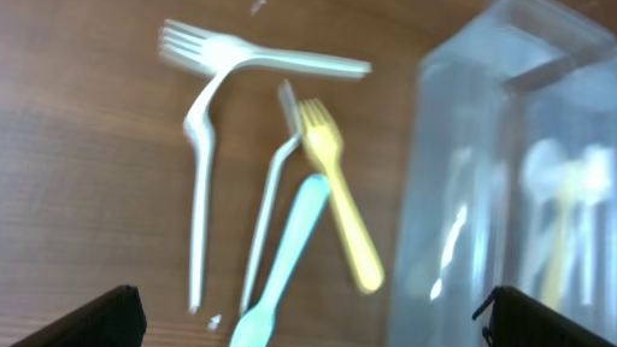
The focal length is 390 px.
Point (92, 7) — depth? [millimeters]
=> 267 millimeters or so.
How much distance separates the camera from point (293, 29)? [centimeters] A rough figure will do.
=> Its depth is about 32 centimeters.
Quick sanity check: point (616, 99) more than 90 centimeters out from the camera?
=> No
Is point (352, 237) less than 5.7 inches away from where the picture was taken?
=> No
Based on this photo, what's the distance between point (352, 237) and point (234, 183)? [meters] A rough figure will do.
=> I get 0.10 meters.
